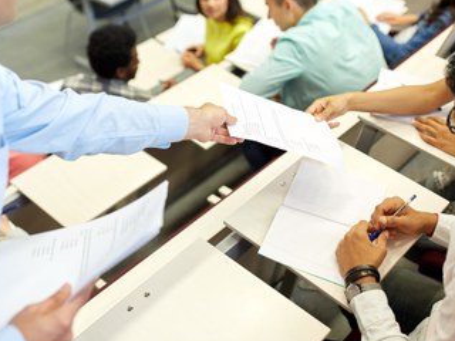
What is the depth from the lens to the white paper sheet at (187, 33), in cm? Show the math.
Opposite edges: (165, 33), (205, 33)
Real size across the line of sight ≈ 27.4 cm
Size in the image = 205 - 165 = 40 px
Focal length ≈ 480 px
Distance from the camera = focal length · real size / size in the image = 480 · 27.4 / 40 = 328.8 cm
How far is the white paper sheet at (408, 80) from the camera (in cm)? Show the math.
Opposite edges: (369, 90), (450, 109)
Real size across the line of sight ≈ 33.5 cm
Size in the image = √((450 - 369)² + (109 - 90)²) = 83 px
Distance from the camera = focal length · real size / size in the image = 480 · 33.5 / 83 = 193.7 cm
